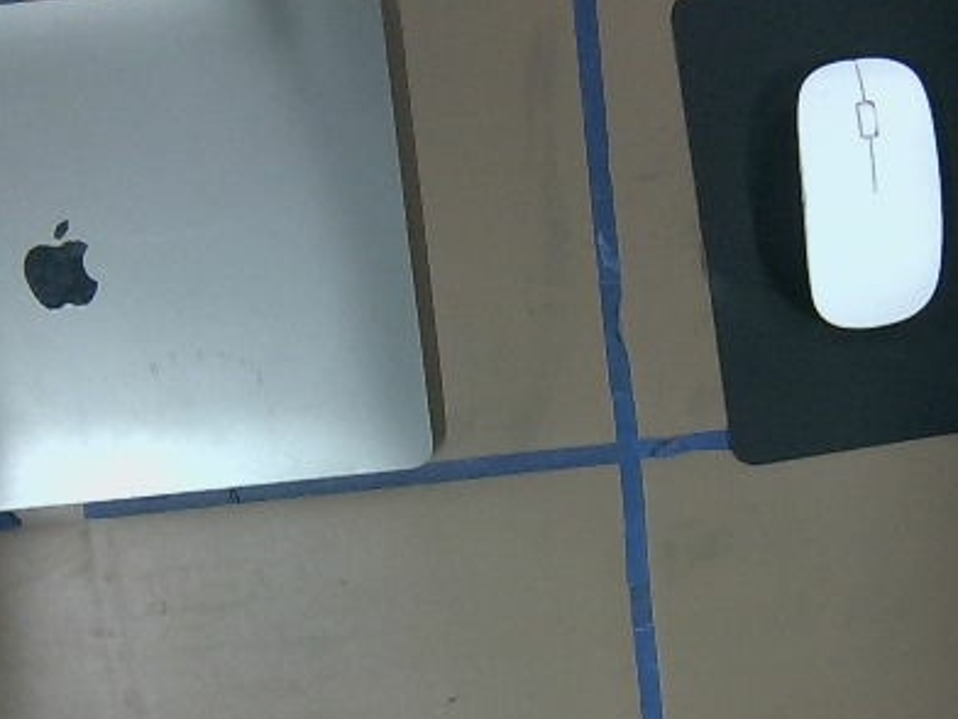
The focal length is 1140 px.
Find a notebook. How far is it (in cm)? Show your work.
Position in the image: (84, 253)
Edges: (42, 2), (98, 501)
Apparent span = √((98 − 42)² + (501 − 2)²) = 502 px
Real span ≈ 21.4 cm
Depth = focal length × real span ÷ apparent span = 1140 × 21.4 ÷ 502 = 48.6 cm
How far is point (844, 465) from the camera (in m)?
0.523
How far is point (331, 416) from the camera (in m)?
0.509
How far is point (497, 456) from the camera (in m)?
0.519
